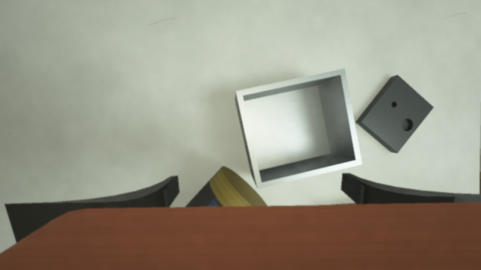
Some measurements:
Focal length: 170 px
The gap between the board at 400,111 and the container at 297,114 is 3.2 centimetres.
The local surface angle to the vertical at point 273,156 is 90 degrees.
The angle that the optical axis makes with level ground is 86 degrees.
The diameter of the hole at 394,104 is 0.6 centimetres.
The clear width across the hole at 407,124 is 1.3 centimetres.
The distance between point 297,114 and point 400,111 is 11.0 centimetres.
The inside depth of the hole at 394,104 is 0.5 centimetres.
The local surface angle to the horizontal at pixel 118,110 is 0 degrees.
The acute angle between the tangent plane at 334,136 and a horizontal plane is 90 degrees.
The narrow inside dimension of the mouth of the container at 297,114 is 7.4 centimetres.
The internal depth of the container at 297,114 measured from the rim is 3.8 centimetres.
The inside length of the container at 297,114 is 8.3 centimetres.
